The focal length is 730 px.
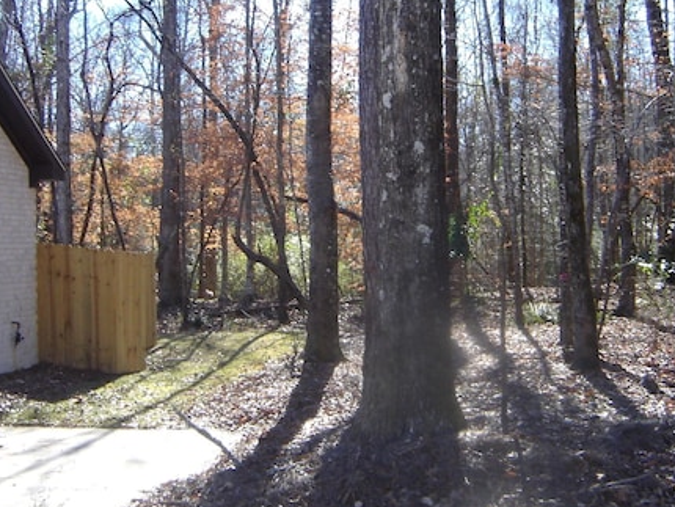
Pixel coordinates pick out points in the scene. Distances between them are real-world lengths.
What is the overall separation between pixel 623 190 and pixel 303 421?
694 cm

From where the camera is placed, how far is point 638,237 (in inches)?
820

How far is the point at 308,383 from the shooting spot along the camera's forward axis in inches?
311

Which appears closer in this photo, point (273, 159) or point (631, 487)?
point (631, 487)

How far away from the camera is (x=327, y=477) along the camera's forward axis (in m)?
4.50

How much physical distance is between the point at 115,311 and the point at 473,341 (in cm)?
509

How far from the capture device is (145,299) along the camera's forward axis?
31.9 ft

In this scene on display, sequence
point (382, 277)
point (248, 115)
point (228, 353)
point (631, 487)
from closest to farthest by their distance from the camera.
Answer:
1. point (631, 487)
2. point (382, 277)
3. point (228, 353)
4. point (248, 115)

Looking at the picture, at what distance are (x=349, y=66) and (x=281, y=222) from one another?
16.0ft

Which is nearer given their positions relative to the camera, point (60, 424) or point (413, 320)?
point (413, 320)

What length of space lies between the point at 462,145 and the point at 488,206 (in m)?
7.27

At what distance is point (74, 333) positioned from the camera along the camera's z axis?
10.3 meters

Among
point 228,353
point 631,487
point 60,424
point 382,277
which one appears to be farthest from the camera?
point 228,353

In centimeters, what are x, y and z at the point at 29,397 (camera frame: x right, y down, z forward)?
(-350, 163, 862)

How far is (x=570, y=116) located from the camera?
23.6 ft

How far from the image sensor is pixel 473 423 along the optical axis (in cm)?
537

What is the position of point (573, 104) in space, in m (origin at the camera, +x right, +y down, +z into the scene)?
(2.38, -1.50, 7.10)

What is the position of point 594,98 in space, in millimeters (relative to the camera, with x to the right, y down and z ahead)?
(3654, -2213, 10030)

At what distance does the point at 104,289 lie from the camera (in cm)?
995

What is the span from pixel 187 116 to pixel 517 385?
15.5 metres

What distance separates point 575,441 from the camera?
4672mm

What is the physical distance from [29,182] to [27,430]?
4259mm

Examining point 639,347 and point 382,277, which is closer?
point 382,277
